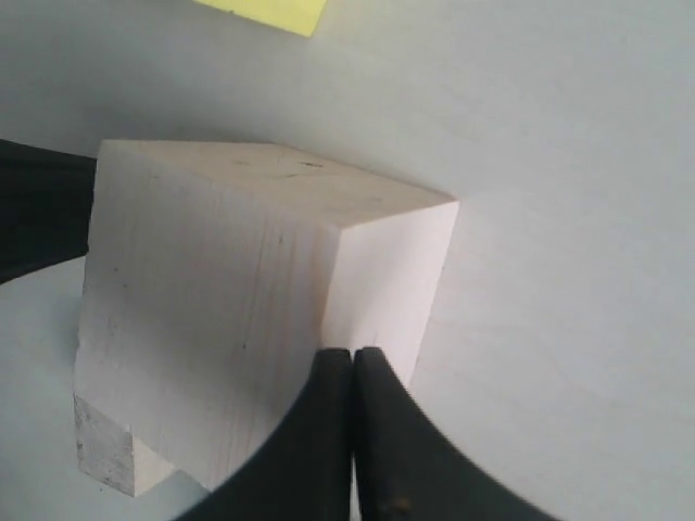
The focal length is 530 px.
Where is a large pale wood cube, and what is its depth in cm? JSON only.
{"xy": [240, 259], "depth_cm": 12.4}
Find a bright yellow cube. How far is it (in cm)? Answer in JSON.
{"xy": [298, 16], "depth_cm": 18.9}
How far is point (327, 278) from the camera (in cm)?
11.3
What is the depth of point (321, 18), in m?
0.198
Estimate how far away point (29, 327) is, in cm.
32.8
